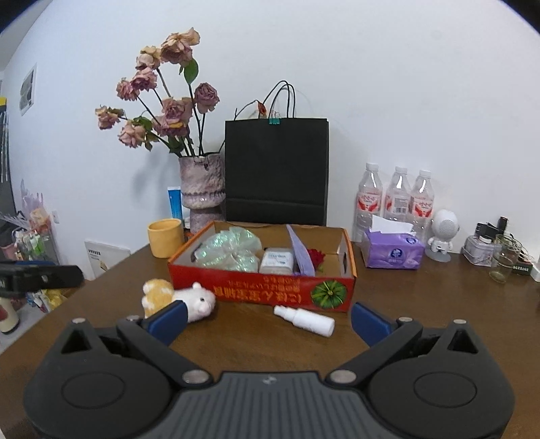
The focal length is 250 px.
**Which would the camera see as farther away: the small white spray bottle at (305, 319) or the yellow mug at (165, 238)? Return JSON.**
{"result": "yellow mug"}

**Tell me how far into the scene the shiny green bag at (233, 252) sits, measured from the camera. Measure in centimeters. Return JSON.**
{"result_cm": 46.7}

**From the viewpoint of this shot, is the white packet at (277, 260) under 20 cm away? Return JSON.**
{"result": false}

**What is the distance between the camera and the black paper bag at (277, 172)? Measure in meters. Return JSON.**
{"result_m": 0.569}

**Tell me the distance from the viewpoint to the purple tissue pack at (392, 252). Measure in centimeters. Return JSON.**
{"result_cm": 51.3}

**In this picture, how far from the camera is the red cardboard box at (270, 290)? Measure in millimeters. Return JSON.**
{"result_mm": 409}

